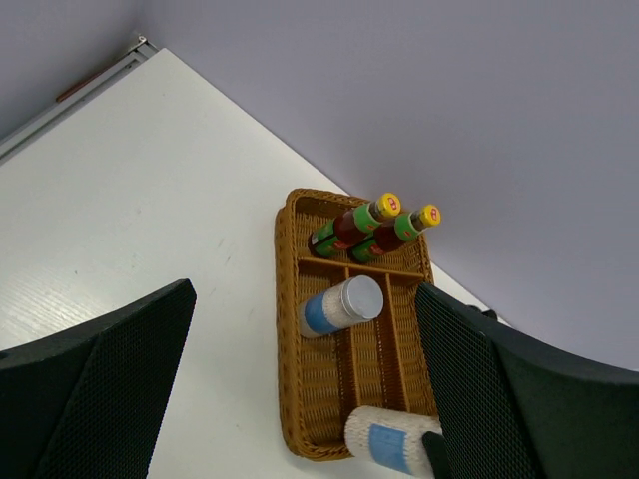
The camera is separated from pixel (173,220) by 568 millimetres.
Checking pixel (108,326) against pixel (135,270), the farther from the camera turns out to be pixel (135,270).
Looking through the camera, pixel (162,214) is about 564 millimetres away.
The 3D distance between pixel (135,270) and pixel (162,214) comes to 94 millimetres.
The estimated depth of pixel (412,306) from the camera is 730 millimetres.
Measured from the camera, pixel (253,270) is 604 millimetres away.
